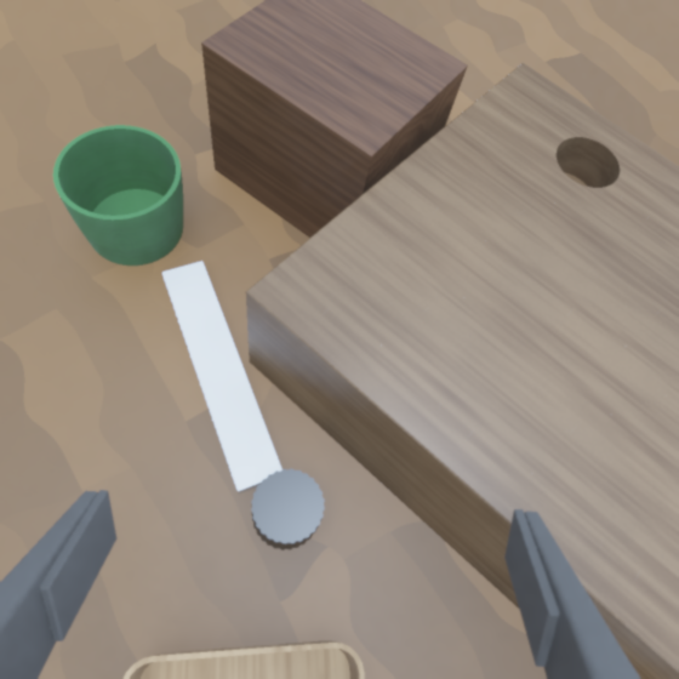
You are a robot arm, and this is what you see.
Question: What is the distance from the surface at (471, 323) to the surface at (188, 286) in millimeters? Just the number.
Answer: 125

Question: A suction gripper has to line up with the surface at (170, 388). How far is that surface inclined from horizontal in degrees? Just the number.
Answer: 0

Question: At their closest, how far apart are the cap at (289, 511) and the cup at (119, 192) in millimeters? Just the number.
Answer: 112

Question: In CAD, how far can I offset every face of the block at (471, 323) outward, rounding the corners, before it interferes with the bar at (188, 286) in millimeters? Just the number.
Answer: 4

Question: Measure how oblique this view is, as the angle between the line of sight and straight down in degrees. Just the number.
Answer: 27

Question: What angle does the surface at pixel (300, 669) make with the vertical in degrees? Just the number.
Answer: 90

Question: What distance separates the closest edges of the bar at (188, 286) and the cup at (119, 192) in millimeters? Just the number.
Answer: 10

